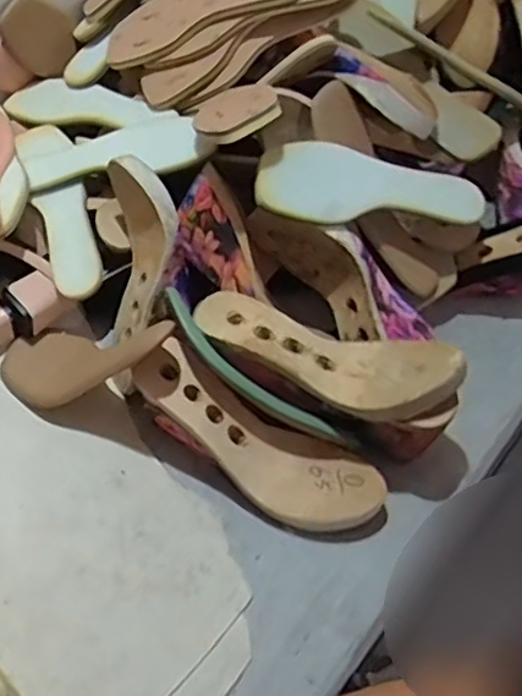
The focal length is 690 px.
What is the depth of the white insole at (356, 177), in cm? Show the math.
Endpoints: (258, 169), (483, 217)
True span ≈ 22.7 cm
Span in pixels = sqrt((483 - 258)^2 + (217 - 169)^2) = 230 px
Depth = focal length * true span / span in pixels = 690 * 22.7 / 230 = 68.1 cm
